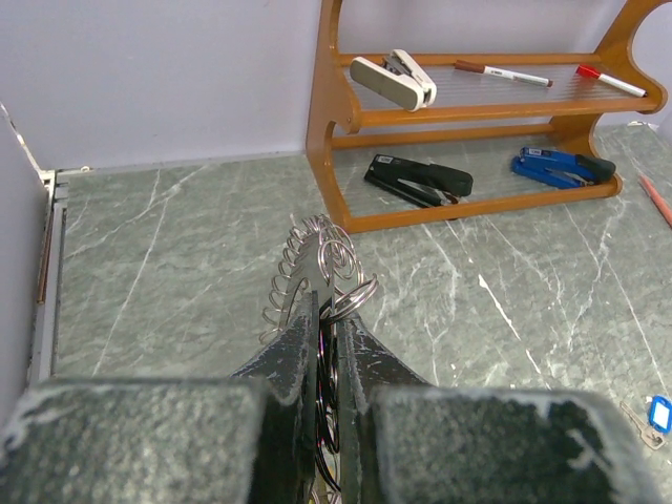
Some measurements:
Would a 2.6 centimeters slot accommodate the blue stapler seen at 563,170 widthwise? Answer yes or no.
no
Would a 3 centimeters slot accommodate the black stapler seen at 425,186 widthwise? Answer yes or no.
no
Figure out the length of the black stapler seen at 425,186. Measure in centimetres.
15.2 centimeters
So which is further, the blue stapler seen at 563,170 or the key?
the blue stapler
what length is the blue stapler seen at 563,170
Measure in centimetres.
15.7 centimeters
